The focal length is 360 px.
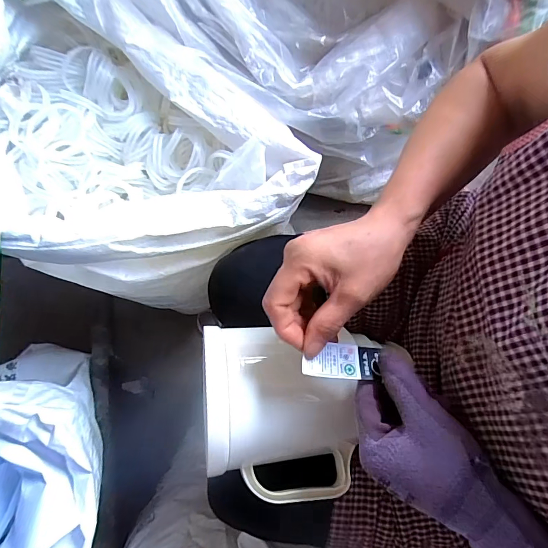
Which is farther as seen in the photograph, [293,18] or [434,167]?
[293,18]

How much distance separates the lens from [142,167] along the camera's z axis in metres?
0.466

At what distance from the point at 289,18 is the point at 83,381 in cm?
59.3

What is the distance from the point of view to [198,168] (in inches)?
17.79

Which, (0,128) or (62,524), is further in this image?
(0,128)

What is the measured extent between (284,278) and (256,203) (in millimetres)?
159

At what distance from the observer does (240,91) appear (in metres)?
0.426

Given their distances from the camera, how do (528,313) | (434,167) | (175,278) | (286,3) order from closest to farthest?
(528,313) → (434,167) → (175,278) → (286,3)

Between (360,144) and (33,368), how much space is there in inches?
25.03

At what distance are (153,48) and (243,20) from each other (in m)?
0.107

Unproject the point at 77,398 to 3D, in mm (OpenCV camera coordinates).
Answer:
(-252, 162, 485)

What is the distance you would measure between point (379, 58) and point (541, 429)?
44.0cm

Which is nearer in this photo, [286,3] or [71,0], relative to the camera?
[71,0]

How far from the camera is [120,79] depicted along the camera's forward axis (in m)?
0.439

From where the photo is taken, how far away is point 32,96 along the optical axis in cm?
44.6

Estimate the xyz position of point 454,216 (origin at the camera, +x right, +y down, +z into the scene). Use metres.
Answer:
(0.202, -0.065, 0.397)

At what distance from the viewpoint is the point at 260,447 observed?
0.314 metres

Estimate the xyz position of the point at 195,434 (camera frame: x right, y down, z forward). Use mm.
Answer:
(-160, 331, 753)

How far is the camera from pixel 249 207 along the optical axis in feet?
1.269

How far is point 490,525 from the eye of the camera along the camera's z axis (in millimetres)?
210

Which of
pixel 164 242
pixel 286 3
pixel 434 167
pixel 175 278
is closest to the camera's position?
pixel 434 167

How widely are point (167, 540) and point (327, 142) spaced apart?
568 mm

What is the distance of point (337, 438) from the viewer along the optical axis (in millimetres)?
332
